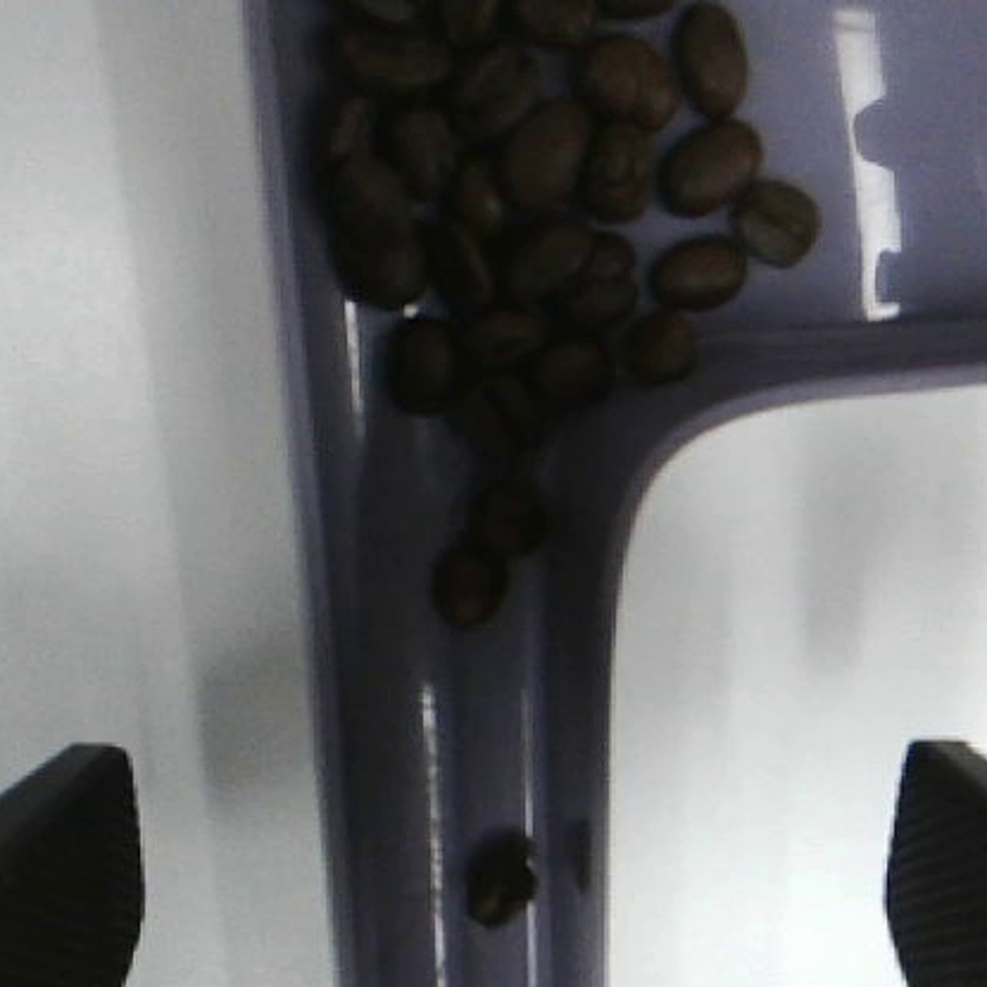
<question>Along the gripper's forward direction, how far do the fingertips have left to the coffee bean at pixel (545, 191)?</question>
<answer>0.038 meters.</answer>
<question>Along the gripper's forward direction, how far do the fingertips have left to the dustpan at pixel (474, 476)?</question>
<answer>0.036 meters.</answer>
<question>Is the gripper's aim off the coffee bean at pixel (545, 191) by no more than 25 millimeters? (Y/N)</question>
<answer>N.</answer>
